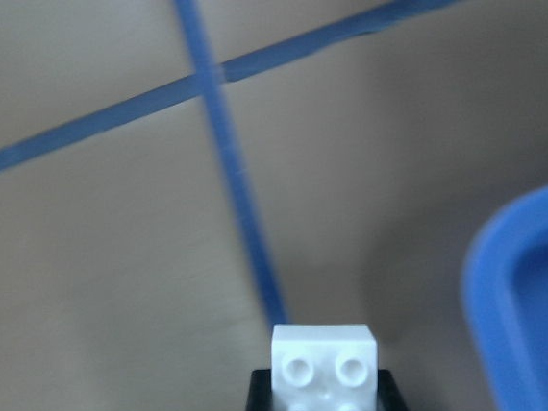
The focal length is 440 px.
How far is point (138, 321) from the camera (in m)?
0.219
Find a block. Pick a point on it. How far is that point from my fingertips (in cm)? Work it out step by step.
Where the fingertips would meet: pixel (325, 391), depth ≈ 16.0 cm
Block: pixel (323, 364), depth ≈ 14.0 cm
Ahead = object depth − fingertip depth = 14.0 − 16.0 = -2.0 cm
Right of the fingertips ≈ -0.2 cm
Down from the fingertips ≈ -1.6 cm
Straight-line distance = √(ahead² + right² + down²) = √((-2.0)² + (-0.2)² + (-1.6)²) = 2.6 cm
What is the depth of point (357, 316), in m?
0.207
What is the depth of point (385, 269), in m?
0.205
